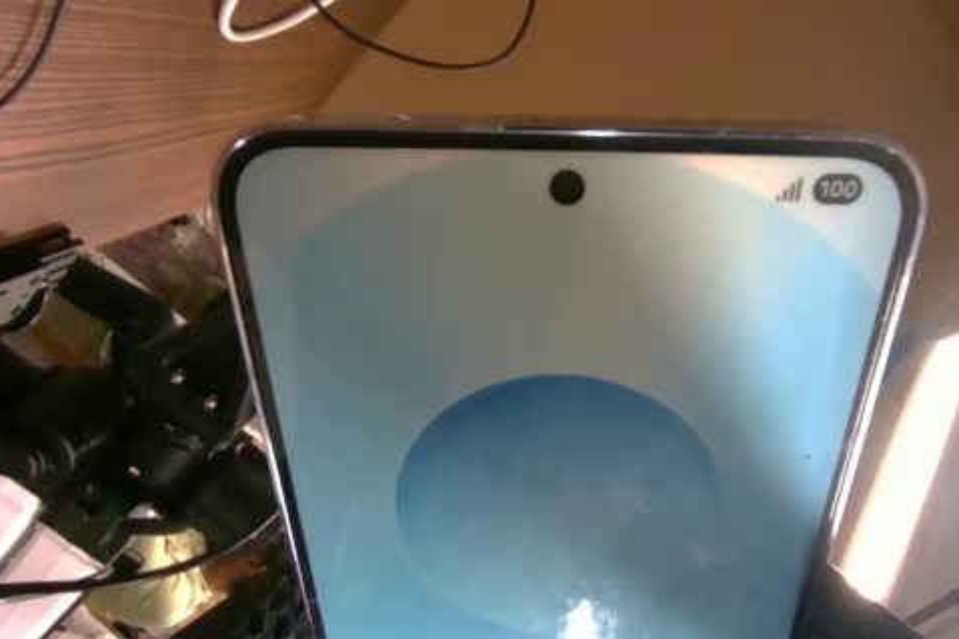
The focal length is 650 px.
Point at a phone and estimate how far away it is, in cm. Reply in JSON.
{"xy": [565, 313], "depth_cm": 6.6}
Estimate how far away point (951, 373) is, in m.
2.479
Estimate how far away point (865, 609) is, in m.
0.075
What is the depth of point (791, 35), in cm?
76.8
